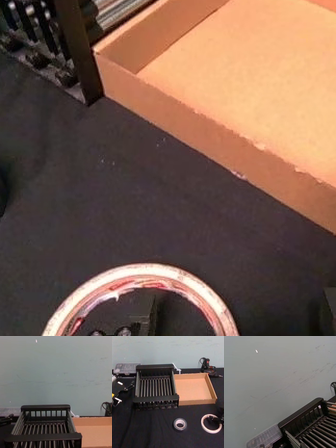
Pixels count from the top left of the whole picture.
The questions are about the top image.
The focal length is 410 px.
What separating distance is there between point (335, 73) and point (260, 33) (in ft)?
0.232

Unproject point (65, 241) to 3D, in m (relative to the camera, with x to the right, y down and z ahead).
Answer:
(-0.056, 0.041, 0.233)

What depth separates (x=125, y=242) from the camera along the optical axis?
22.9 centimetres

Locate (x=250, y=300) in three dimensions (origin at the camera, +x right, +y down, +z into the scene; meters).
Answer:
(0.042, 0.068, 0.203)

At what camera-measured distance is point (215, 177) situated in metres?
0.249

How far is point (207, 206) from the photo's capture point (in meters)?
0.238

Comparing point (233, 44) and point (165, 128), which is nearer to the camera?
point (165, 128)

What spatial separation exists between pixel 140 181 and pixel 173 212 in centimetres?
3.0

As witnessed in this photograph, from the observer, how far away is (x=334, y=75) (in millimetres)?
292

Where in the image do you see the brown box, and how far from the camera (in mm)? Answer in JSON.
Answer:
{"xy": [224, 145], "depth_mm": 236}

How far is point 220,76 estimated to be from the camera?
0.300 meters

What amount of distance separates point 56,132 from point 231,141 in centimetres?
12.1

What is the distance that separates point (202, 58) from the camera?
313mm

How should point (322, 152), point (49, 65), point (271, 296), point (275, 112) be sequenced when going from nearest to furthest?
point (271, 296) < point (322, 152) < point (275, 112) < point (49, 65)

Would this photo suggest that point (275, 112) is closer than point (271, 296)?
No

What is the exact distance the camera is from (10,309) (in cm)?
21.4

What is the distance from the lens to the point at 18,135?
0.284 metres

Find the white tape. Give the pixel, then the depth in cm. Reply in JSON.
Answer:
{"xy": [135, 279], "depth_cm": 21.3}

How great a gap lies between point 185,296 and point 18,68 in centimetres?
21.8
